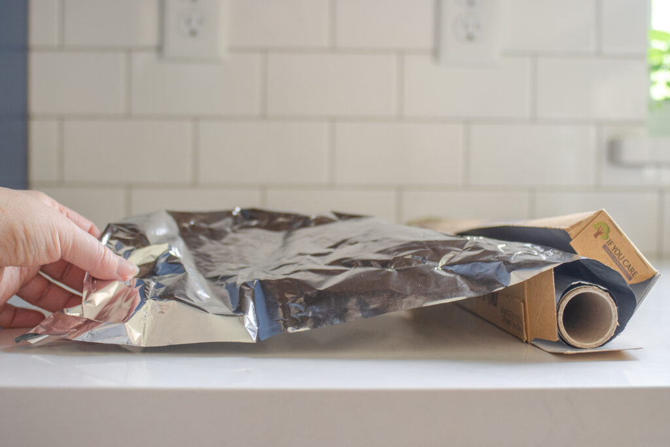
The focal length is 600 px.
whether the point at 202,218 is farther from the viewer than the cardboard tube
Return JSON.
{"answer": true}
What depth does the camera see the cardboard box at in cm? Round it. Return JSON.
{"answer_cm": 35}
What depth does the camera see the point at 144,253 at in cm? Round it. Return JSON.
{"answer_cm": 40}
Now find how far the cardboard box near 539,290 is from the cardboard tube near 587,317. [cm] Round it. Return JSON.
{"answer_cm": 4}
